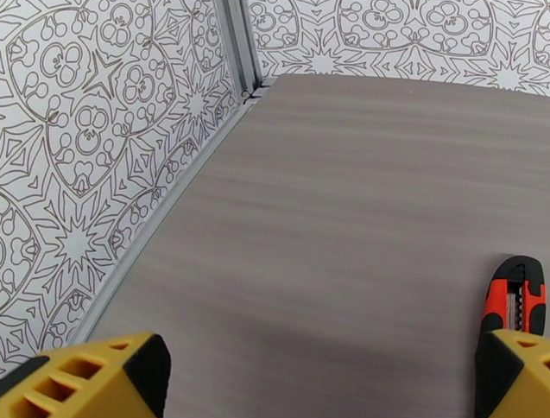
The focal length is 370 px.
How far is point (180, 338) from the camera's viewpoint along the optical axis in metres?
0.218

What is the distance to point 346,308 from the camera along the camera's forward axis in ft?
0.699

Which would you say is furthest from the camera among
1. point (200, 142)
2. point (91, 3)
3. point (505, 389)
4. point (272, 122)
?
point (200, 142)

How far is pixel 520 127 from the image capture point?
1.001 ft

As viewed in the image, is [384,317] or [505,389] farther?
[384,317]

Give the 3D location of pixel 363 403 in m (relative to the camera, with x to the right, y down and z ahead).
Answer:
(0.044, 0.105, 0.168)

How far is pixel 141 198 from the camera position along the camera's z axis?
36.2 centimetres

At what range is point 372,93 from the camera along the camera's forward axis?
15.48 inches

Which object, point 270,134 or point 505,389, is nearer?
point 505,389

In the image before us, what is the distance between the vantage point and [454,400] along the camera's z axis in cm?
15.5

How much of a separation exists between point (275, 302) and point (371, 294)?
0.060m

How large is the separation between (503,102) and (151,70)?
39.2 centimetres

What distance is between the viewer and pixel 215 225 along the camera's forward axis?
285 millimetres

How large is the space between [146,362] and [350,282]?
0.163m

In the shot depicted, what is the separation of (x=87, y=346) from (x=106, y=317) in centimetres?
18.2

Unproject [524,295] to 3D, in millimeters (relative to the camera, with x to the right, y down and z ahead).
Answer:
(143, 54, 169)

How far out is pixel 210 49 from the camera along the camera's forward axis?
41.6 centimetres

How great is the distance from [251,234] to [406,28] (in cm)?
30.2

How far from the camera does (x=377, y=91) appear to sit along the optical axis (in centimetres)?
39.6

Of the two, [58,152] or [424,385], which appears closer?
[424,385]

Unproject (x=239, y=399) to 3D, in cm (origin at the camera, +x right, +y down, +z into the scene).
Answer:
(-2.2, 10.7, 18.2)

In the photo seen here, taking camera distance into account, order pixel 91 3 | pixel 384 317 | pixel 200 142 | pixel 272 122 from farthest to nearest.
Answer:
pixel 200 142 → pixel 272 122 → pixel 91 3 → pixel 384 317

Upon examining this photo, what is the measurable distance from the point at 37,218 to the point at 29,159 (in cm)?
4.8
